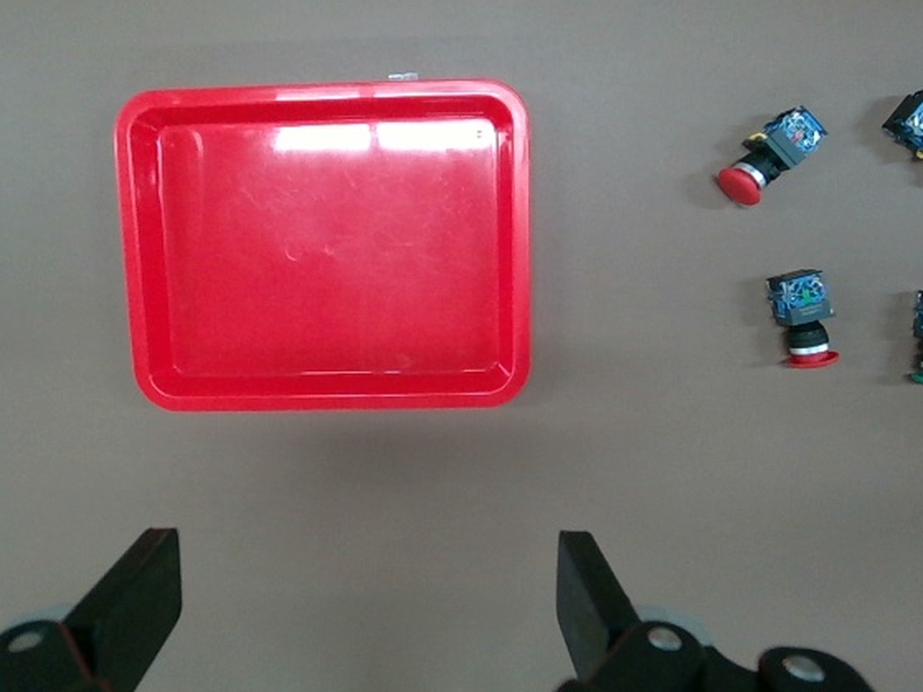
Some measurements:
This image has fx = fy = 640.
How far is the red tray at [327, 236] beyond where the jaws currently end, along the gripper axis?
Roughly 39.4 cm.
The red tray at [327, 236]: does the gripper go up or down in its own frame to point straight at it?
Up.
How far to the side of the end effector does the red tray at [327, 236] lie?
Left by 6.2 cm.
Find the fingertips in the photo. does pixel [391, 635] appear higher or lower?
Lower.
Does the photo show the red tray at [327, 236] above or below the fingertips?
Above.
